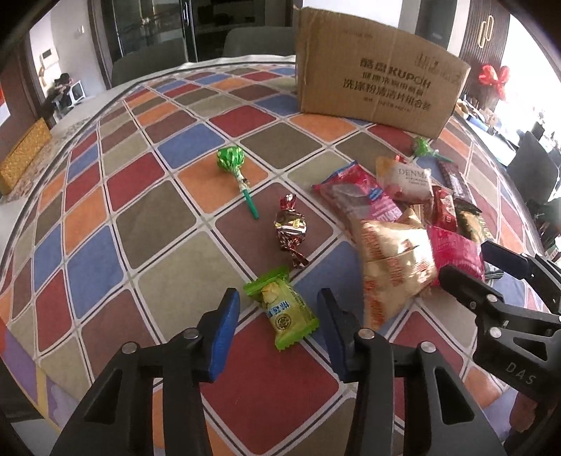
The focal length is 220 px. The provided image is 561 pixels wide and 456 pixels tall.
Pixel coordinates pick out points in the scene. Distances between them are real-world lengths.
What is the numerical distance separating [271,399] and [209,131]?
270 millimetres

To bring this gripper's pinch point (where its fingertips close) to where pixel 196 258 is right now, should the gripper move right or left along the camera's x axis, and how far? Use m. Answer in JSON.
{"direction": "left", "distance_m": 0.057}

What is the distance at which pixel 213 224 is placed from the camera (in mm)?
160

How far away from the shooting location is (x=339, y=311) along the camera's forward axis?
0.092 metres

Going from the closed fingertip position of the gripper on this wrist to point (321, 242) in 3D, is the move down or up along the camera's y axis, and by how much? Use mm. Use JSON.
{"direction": "up", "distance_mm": 32}

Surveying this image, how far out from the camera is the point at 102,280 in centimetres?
13.1

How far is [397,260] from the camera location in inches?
3.95

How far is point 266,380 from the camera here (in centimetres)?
10.5

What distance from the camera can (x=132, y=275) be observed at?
0.135m

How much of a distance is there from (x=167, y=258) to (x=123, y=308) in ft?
0.172

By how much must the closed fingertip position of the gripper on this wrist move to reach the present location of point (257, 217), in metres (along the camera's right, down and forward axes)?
(-0.015, -0.051, 0.031)

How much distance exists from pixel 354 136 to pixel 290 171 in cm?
10.9

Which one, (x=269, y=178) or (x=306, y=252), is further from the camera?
(x=269, y=178)

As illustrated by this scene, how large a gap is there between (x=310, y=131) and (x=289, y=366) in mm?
235

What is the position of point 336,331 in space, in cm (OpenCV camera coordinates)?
(2.4, 3.8, 8.0)

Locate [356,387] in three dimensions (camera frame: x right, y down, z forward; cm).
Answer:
(4.7, 8.8, 10.0)

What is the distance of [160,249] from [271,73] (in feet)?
1.410

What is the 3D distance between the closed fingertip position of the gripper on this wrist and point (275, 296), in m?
0.014

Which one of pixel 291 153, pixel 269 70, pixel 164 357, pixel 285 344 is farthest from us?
pixel 269 70

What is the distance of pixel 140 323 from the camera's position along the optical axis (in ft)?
0.386

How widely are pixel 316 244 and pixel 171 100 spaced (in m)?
0.374

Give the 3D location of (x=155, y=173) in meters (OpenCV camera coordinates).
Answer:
(-0.127, -0.067, 0.191)

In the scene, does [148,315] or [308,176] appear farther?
[308,176]

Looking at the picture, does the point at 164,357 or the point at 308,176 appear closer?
the point at 164,357

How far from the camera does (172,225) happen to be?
159 mm

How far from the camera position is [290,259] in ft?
0.478

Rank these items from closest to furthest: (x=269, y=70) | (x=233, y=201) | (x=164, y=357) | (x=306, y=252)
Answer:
(x=164, y=357) → (x=306, y=252) → (x=233, y=201) → (x=269, y=70)
